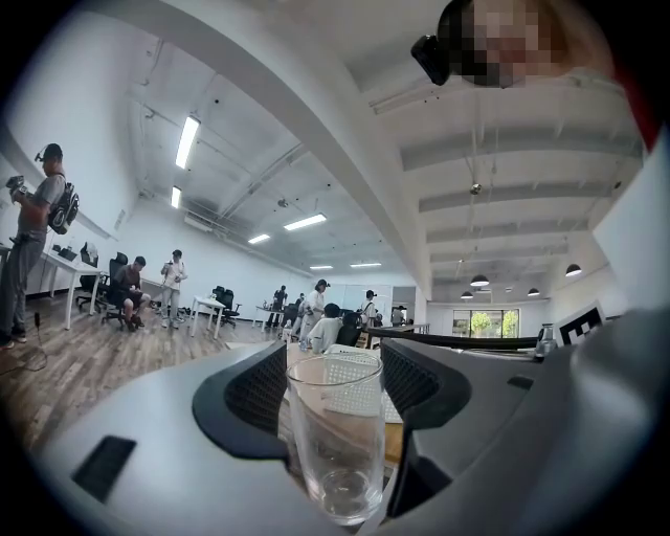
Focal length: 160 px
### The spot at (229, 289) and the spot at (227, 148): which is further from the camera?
spot at (229, 289)

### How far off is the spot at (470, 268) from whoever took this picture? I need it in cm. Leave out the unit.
536

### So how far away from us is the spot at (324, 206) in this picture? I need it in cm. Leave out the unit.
407

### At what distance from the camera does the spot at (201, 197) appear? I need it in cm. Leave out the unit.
365

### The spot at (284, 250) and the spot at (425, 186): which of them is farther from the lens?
spot at (284, 250)

